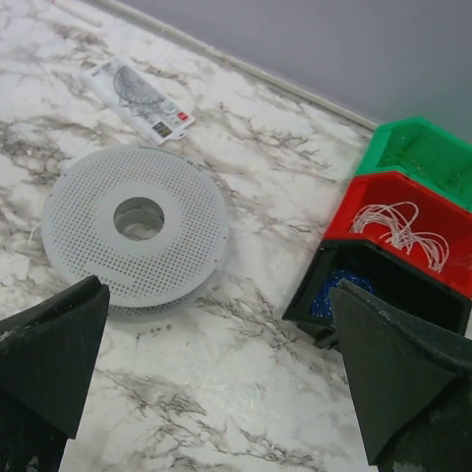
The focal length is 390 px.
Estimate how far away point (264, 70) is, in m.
0.67
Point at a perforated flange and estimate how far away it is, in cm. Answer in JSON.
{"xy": [121, 189], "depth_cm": 43.4}
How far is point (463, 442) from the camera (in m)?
0.07
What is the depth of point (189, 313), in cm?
45.5
